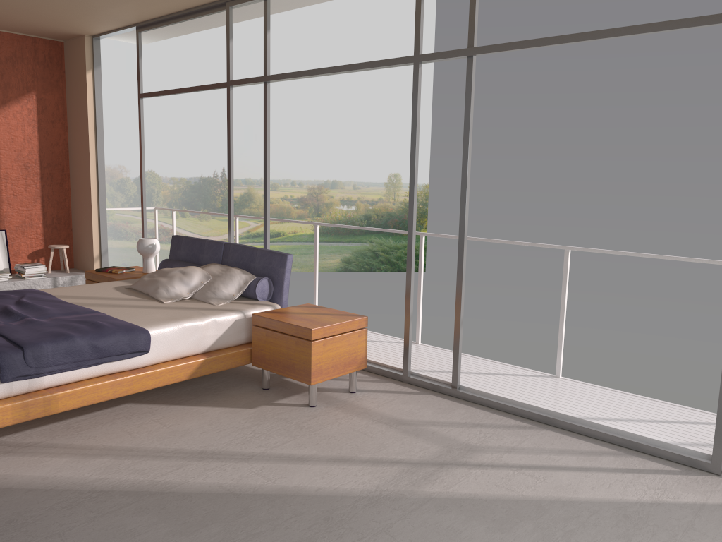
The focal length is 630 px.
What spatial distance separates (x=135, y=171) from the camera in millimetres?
23845

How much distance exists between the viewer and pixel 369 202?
25.4 meters

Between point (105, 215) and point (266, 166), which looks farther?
point (105, 215)

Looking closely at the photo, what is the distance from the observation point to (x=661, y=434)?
12.3ft

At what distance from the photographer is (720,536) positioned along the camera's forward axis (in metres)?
2.82

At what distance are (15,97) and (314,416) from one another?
5.98m

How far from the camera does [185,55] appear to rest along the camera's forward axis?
23.5 meters

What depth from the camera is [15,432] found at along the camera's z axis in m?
3.74

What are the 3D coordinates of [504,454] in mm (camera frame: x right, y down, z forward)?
(825, 1056, 3594)

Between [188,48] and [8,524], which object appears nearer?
[8,524]

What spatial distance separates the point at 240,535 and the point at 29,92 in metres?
6.89

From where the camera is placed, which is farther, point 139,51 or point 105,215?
point 105,215

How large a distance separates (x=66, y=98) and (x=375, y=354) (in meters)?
5.52

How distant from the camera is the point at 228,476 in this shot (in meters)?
3.26

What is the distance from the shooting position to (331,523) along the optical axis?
284 cm

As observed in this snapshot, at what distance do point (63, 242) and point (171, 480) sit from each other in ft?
19.4

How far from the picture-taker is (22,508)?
2905 mm

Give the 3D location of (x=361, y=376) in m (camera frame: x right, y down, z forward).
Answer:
(0.00, 0.83, 4.94)

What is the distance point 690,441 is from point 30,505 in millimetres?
3554

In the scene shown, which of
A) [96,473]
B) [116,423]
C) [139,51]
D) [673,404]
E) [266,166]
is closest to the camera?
[96,473]

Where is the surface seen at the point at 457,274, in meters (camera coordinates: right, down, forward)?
(0.69, 0.03, 4.43)

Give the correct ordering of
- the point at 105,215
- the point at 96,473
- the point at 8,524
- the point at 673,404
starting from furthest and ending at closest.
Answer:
1. the point at 105,215
2. the point at 673,404
3. the point at 96,473
4. the point at 8,524

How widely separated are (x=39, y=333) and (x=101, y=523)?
1.39 meters
